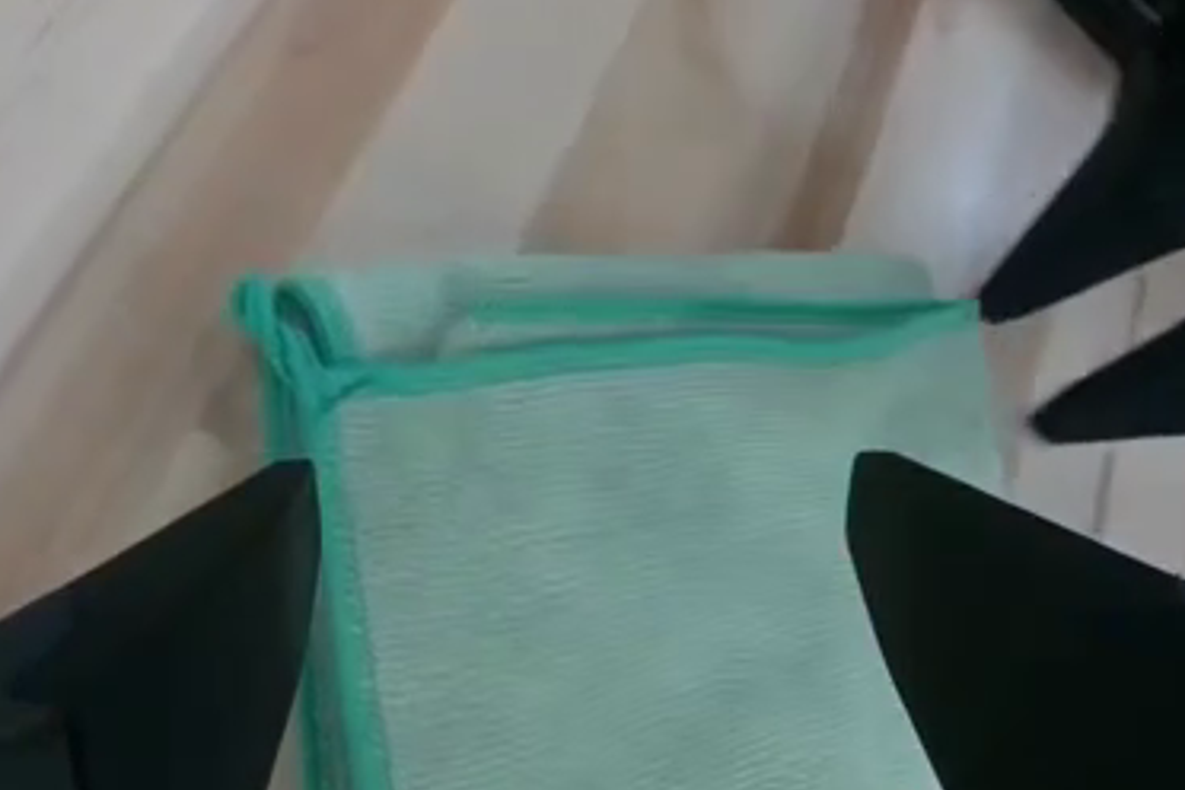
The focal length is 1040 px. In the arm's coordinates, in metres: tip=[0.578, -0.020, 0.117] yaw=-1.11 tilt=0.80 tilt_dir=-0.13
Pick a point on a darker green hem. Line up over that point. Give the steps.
Darker green hem: at (313, 428)
Going straight down, the gripper lands at: (258, 562)
Error right in the image ≈ 0.008 m
Error up in the image ≈ 0.026 m
Image right, in the arm's axes = (cos(yaw), sin(yaw)) = (cos(-1.11), sin(-1.11)) = (0.445, -0.896)
Image up, in the arm's axes = (-sin(yaw), cos(yaw)) = (0.896, 0.445)
Move = error right × image right + error up × image up = 0.008 × (0.445, -0.896) + 0.026 × (0.896, 0.445) = (0.027, 0.004) m
Goal = tip + move = (0.578, -0.020) + (0.027, 0.004) = (0.605, -0.016) m
Distance to move = √(0.027² + 0.004²) = 0.027 m
Lined up before moving (within 0.02 m)? 0.027 ≥ 0.02, so no
